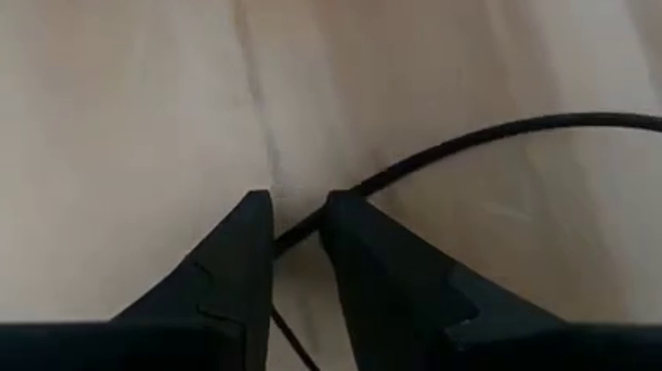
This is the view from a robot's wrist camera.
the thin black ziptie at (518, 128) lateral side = right
